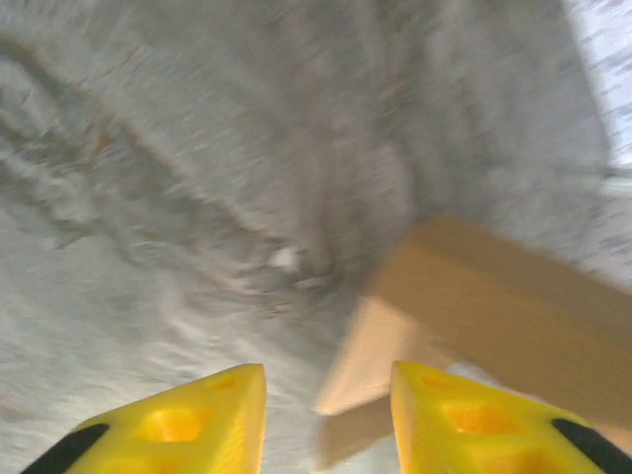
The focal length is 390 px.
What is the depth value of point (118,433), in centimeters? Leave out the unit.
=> 6.1
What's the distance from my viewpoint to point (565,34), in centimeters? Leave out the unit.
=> 47.2
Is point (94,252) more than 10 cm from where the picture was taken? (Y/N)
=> Y
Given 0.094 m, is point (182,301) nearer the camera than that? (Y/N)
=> N
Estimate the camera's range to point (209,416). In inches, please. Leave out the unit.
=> 2.6
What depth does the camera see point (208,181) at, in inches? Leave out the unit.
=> 8.9
